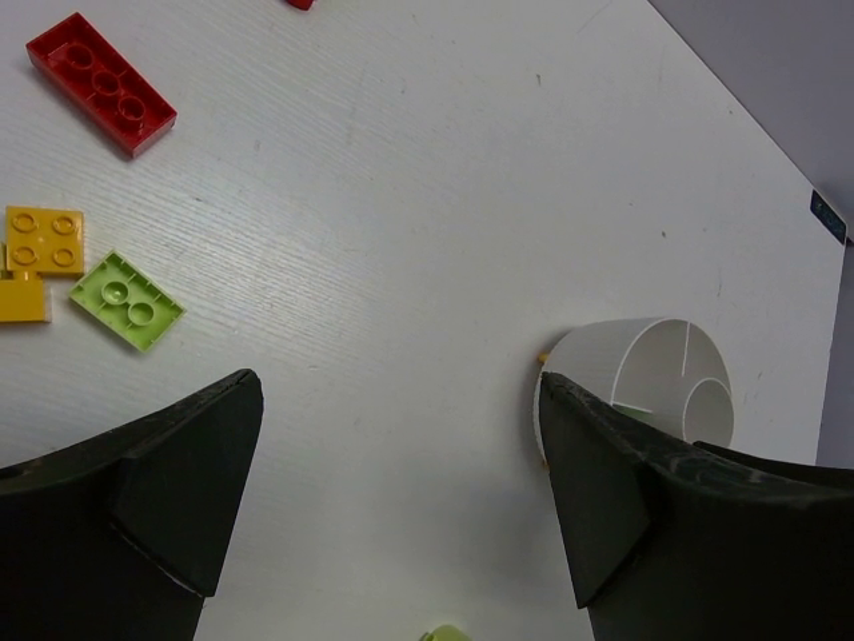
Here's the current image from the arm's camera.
> If you swept your gaze across the photo from one side edge to the other, which edge, right or left, should you start from to reach the long red plastic brick at x=72, y=54 as late as possible?
(a) left (b) right
(b)
> If a grasp were aimed at the exact centre of this view, on which side of the long red plastic brick at x=72, y=54 would the gripper close, right or left?
(a) left (b) right
(b)
